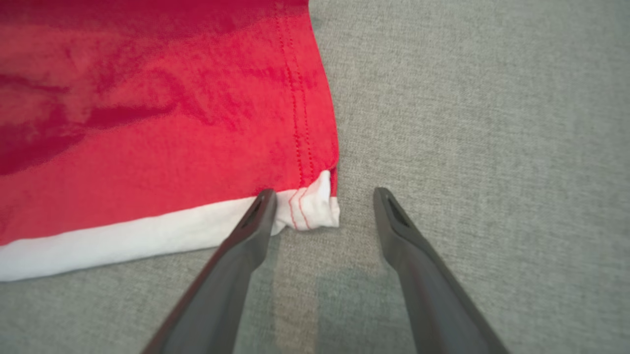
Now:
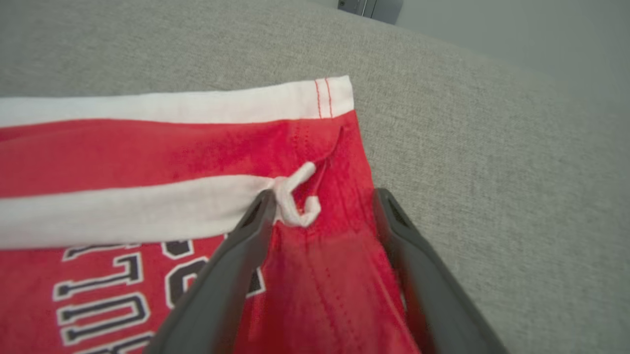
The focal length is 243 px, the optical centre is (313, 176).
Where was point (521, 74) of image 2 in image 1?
out of view
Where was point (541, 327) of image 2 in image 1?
[578, 31]
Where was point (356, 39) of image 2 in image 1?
out of view
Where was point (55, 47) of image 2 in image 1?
out of view
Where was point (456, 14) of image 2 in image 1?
out of view
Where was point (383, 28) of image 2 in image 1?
out of view
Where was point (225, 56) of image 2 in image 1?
out of view
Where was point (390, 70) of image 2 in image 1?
out of view
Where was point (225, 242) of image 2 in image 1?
on the gripper
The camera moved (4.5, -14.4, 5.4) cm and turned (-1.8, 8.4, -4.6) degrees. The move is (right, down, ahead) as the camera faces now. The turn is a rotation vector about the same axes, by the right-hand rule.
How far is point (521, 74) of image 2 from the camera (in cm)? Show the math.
Same point in image 1: out of view, so can't triangulate
Depth by eye: about 17.4 cm
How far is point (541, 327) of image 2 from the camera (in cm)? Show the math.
Same point in image 1: (578, 31)
Lens distortion: too large to triangulate
Depth by eye: about 9.8 cm
